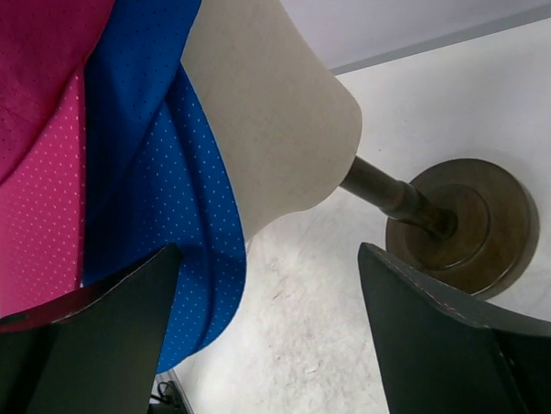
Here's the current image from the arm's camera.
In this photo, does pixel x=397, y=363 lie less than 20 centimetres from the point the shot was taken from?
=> yes
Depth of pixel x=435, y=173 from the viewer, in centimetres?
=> 39.8 centimetres.
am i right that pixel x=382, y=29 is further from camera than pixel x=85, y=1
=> yes
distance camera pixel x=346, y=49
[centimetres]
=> The camera is 63.9 centimetres from pixel x=346, y=49.
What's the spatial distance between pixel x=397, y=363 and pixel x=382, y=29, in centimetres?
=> About 56.3 centimetres, straight-line.
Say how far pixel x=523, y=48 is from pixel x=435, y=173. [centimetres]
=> Around 16.4 centimetres, point to point.
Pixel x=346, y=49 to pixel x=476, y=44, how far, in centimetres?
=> Straight line: 24.5 centimetres.
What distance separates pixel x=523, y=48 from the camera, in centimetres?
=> Somewhere near 38.9 centimetres.
